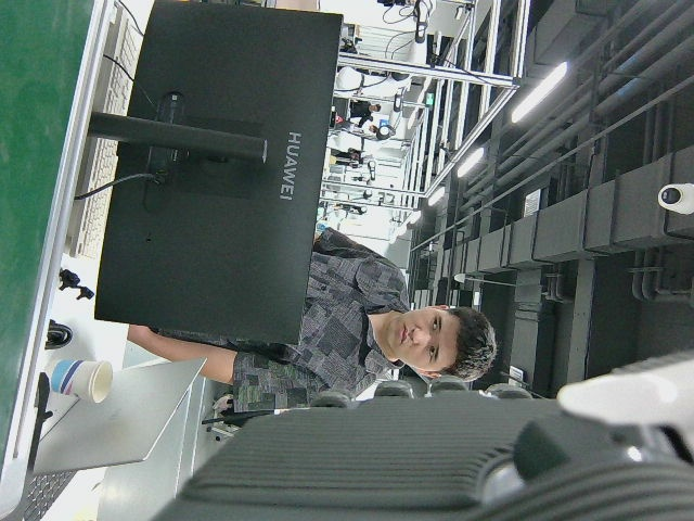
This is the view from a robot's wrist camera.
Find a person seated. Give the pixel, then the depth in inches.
358,327, 46.8in
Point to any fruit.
No fruit visible.
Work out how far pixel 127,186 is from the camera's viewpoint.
About 31.7in.
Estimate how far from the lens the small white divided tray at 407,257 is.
Small white divided tray not visible.
